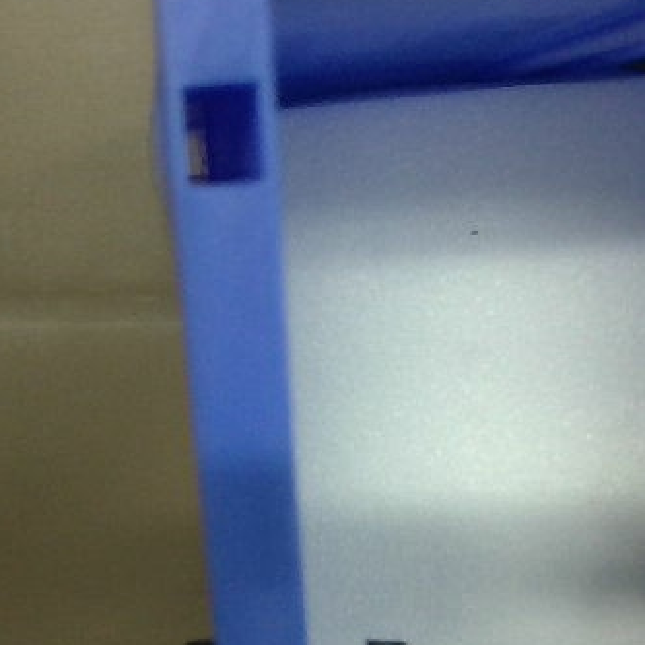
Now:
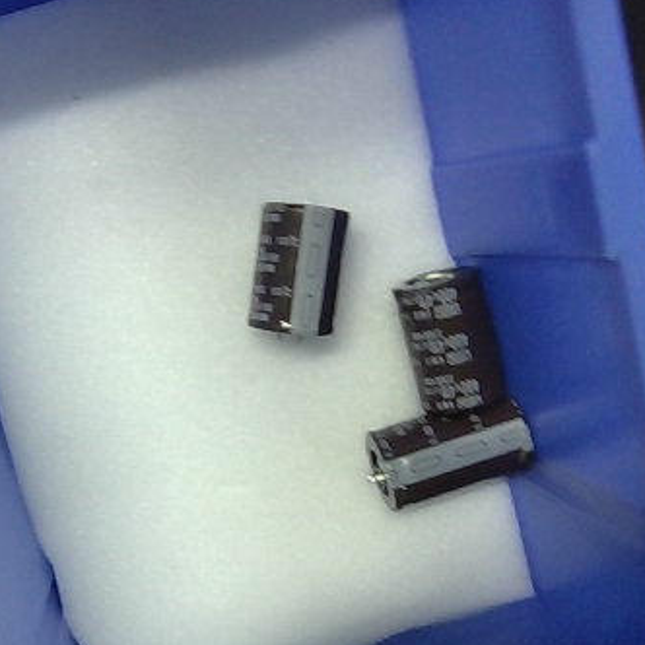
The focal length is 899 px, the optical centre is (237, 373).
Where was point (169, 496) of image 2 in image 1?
out of view
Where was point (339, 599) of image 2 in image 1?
out of view
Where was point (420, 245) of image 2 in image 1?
out of view
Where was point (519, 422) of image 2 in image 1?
out of view
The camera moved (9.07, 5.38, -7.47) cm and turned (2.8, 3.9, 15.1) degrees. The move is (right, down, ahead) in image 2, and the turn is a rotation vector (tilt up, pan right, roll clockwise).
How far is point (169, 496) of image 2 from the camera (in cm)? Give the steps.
Match in image 1: out of view, so can't triangulate
Estimated depth ≈ 33.1 cm
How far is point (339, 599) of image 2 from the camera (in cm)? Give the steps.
Match in image 1: out of view, so can't triangulate
Estimated depth ≈ 34.4 cm
